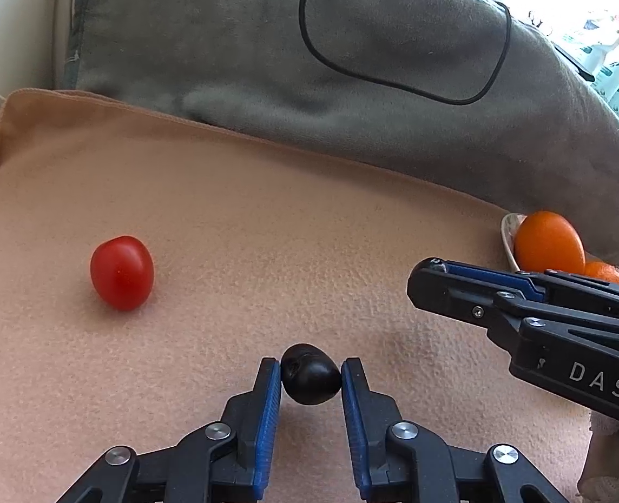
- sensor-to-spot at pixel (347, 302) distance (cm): 17.8
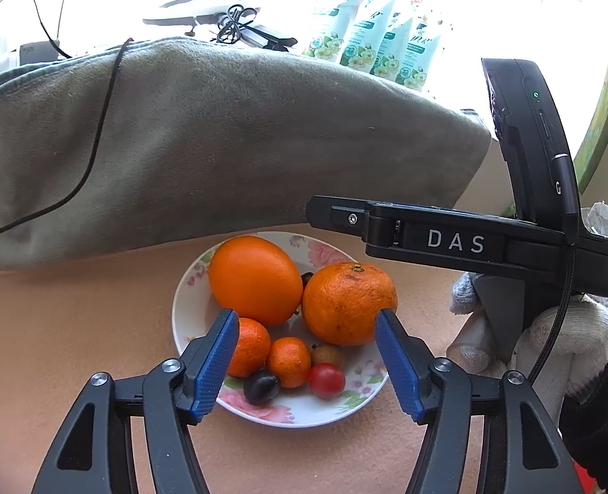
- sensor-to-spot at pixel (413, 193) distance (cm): 34.8
